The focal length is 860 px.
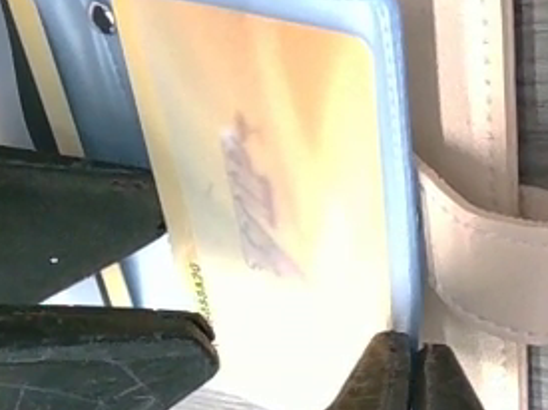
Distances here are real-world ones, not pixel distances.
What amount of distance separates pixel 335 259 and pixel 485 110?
0.134ft

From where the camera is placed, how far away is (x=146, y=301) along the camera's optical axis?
0.195 meters

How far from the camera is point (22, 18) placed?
17.8 cm

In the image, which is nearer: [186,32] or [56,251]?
[186,32]

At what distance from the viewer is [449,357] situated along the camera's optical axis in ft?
0.429

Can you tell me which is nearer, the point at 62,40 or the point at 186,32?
the point at 186,32

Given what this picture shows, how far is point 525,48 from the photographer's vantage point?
123mm

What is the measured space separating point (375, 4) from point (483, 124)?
24mm

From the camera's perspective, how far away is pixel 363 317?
0.155 m

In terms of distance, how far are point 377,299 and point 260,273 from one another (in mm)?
27

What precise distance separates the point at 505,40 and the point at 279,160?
0.046 meters

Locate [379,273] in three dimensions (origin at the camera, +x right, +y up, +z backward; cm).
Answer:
(1.9, -1.2, -14.8)

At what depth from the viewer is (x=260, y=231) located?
162 mm

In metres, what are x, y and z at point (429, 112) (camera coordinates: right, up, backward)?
(0.024, 0.014, -0.133)

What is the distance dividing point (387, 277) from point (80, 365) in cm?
5.1

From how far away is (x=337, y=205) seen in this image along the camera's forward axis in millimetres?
147

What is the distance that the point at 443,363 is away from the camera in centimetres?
12.6

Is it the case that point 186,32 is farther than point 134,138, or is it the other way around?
point 134,138

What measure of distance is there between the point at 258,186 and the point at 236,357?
0.150ft

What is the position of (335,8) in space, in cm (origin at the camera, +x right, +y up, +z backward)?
(1.0, 2.9, -13.1)

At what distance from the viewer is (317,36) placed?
0.442ft
